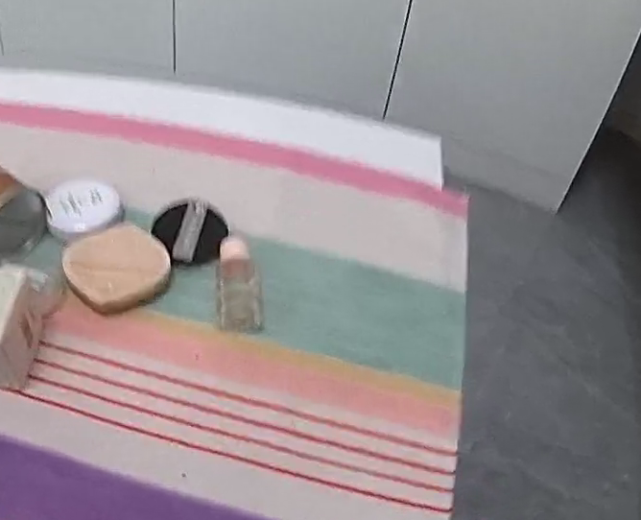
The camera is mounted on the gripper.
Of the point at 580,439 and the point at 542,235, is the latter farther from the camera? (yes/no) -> yes
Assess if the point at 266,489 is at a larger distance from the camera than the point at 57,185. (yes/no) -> no
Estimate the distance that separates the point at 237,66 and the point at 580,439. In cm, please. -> roughly 99.2 cm
